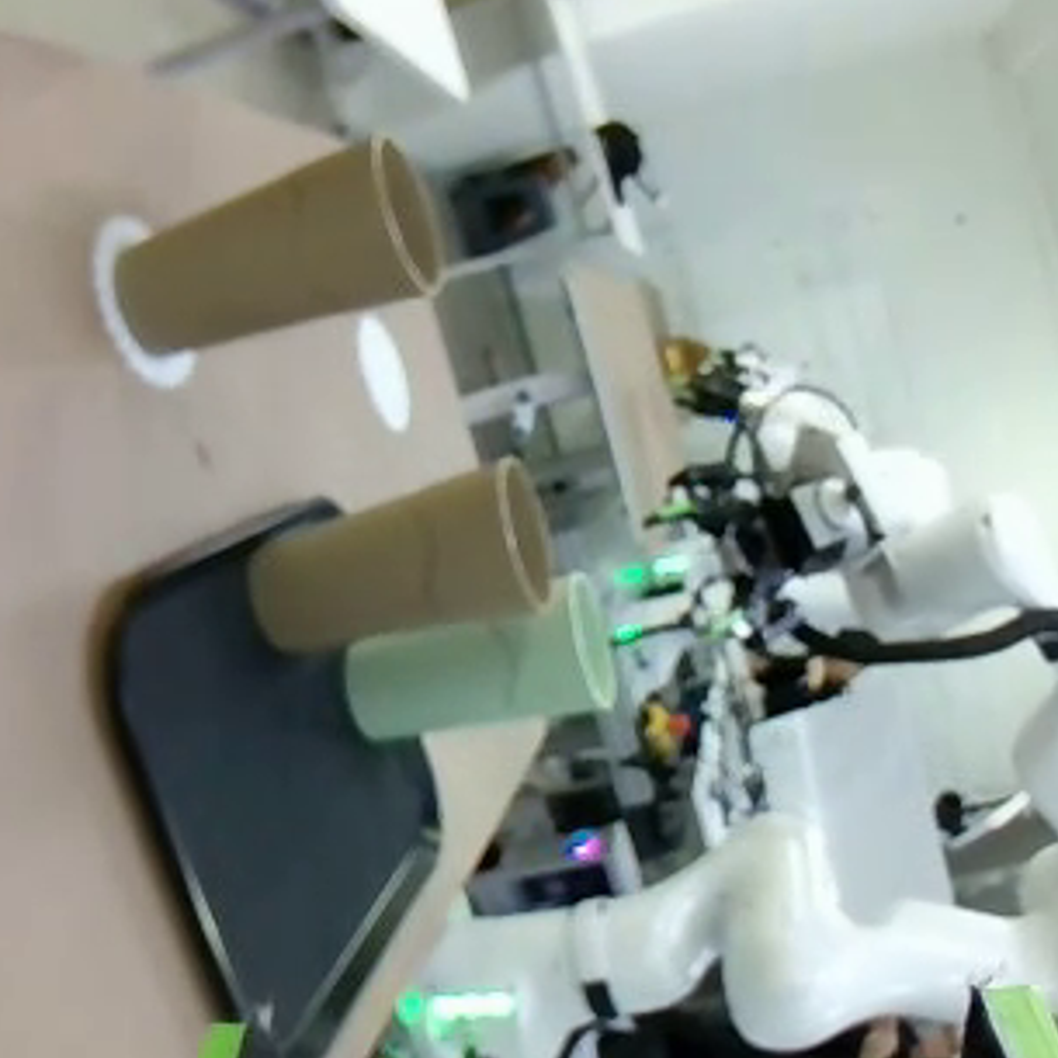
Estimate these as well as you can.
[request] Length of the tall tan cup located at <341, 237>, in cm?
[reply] 17.1
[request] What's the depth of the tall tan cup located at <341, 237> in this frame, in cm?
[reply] 59.0
